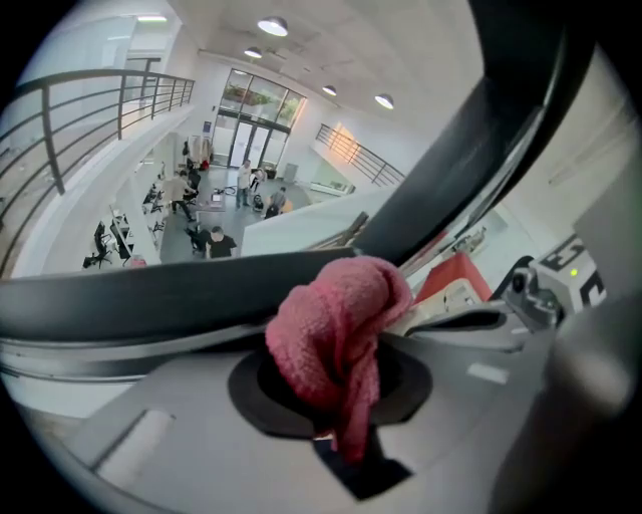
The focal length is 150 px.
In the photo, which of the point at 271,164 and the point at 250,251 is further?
the point at 271,164

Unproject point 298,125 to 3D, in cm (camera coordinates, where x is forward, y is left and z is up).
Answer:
(597.4, 119.4, 597.2)

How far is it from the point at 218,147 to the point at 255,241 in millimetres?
6498

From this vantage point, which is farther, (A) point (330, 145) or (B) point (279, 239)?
(A) point (330, 145)

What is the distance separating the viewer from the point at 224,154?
5.51 metres

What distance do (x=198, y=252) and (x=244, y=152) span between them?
557.0 centimetres

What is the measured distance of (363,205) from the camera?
272.5 cm

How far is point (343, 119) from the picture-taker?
547.0cm

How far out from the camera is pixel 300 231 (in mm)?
2437

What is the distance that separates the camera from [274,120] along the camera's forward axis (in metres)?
5.48

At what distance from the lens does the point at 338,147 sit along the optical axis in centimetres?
578.3

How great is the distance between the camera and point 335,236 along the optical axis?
3.12 m

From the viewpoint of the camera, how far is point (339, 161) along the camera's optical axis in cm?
576.5

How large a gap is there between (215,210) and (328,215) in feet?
10.15

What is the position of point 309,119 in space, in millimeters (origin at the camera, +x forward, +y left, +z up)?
(5906, 669, 6286)

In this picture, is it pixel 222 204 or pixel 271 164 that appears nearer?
pixel 222 204

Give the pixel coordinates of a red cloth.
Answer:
[336,332]

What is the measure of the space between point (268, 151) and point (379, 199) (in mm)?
6727
